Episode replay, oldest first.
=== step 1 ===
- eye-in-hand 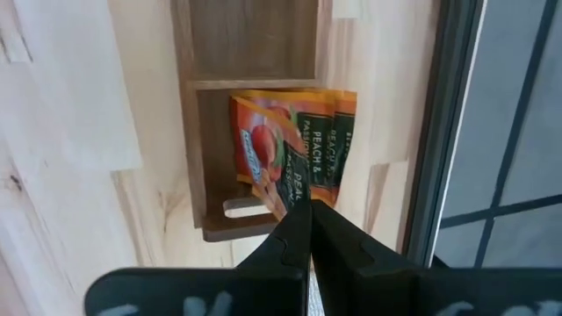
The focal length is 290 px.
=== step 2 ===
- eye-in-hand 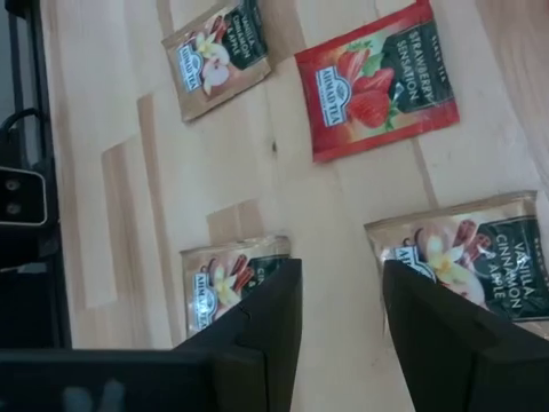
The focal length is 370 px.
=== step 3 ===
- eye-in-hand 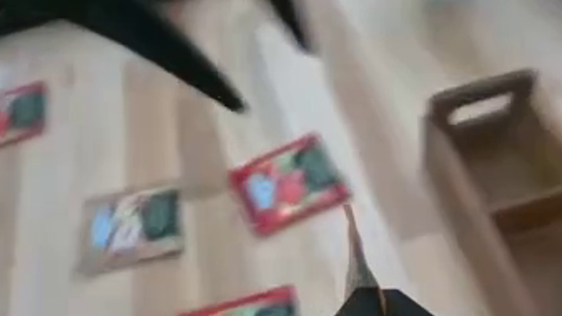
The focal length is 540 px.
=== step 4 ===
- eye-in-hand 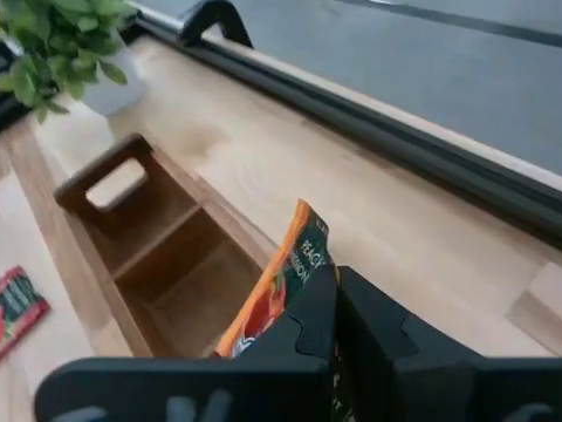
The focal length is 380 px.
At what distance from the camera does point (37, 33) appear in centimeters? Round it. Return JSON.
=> {"value_cm": 33}
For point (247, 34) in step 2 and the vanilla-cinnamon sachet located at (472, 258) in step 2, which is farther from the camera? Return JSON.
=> {"value": "point (247, 34) in step 2"}
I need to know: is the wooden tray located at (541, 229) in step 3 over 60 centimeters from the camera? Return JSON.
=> {"value": false}
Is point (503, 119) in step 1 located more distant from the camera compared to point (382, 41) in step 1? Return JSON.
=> {"value": true}
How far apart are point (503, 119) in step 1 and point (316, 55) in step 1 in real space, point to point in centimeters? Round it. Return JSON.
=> {"value_cm": 180}
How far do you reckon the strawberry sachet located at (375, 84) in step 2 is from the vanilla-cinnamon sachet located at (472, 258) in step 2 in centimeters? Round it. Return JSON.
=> {"value_cm": 10}
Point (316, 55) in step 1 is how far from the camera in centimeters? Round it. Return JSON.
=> {"value_cm": 15}
